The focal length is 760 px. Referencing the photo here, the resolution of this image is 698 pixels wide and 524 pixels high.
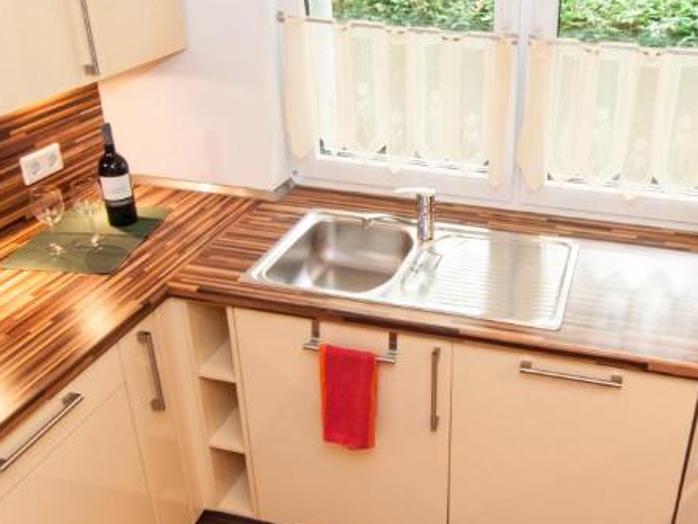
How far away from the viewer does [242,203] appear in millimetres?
2490

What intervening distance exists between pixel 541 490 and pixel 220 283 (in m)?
0.98

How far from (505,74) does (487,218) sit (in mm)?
437

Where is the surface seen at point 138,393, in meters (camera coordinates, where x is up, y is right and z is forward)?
(-0.32, -0.50, 1.99)

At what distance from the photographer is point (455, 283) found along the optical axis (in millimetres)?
2027

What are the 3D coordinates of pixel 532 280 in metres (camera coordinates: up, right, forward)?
(-0.05, 0.50, 2.01)

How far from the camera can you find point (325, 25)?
2.31 m

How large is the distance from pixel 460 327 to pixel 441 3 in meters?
0.97

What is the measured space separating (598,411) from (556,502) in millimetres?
321

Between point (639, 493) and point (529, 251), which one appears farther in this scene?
point (529, 251)

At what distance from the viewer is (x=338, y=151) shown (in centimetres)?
252

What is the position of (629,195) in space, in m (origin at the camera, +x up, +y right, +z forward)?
(0.20, 0.84, 2.16)

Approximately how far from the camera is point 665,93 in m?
1.99

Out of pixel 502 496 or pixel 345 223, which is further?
pixel 345 223

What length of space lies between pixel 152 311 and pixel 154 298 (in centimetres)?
4

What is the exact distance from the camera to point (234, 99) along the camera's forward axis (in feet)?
7.92

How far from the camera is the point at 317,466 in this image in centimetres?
217

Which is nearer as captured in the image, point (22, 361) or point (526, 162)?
point (22, 361)

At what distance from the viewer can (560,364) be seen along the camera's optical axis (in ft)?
5.67

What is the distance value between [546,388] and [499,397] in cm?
12

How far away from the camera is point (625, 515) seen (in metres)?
1.84
